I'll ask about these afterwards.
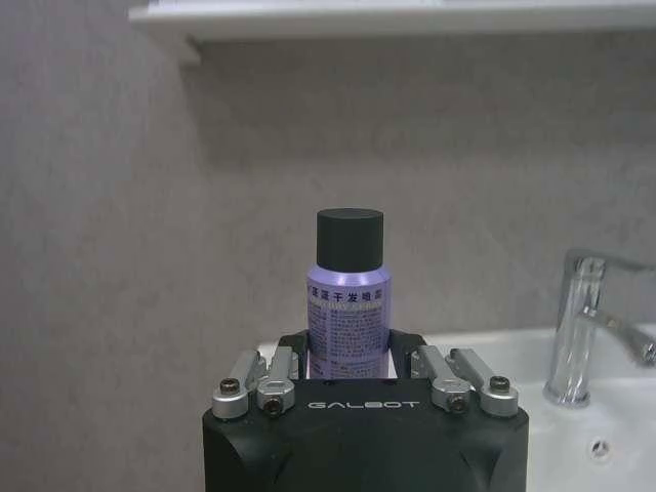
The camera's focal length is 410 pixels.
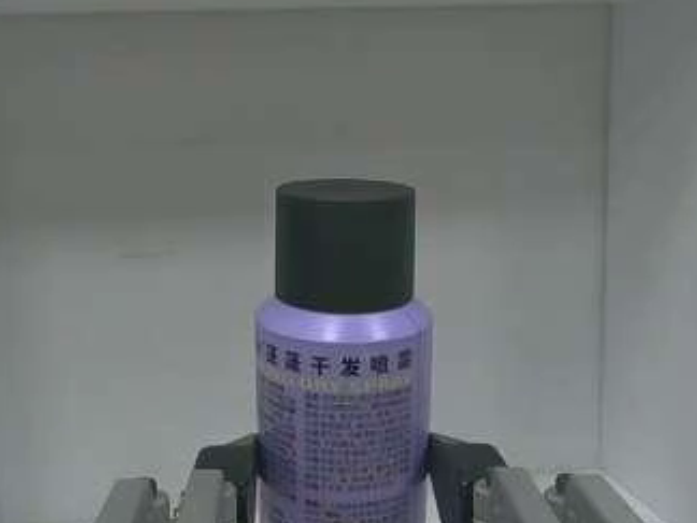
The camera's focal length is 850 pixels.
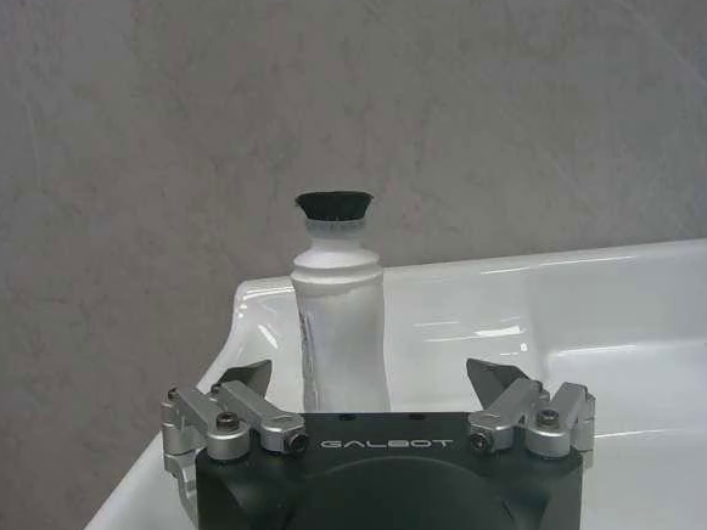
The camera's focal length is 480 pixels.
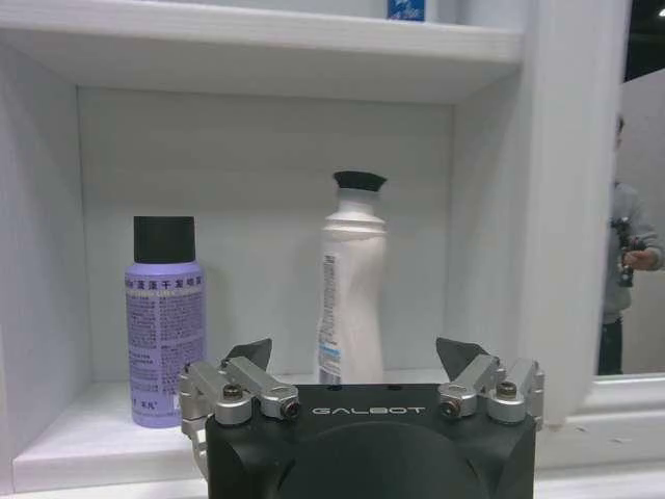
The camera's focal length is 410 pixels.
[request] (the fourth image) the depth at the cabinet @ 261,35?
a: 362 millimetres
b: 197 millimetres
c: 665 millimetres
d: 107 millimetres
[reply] b: 197 millimetres
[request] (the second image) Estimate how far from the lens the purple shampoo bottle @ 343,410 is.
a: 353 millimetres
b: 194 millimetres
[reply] b: 194 millimetres
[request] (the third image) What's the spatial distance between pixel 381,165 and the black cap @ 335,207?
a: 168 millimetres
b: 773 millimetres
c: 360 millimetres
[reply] a: 168 millimetres
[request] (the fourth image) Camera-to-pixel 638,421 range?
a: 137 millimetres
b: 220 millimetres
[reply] b: 220 millimetres
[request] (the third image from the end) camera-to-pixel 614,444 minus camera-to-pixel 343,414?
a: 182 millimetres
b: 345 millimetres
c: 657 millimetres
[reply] a: 182 millimetres
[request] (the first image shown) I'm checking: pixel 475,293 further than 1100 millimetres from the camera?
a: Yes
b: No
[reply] b: No
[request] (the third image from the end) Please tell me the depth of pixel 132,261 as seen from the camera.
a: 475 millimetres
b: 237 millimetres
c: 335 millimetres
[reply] c: 335 millimetres
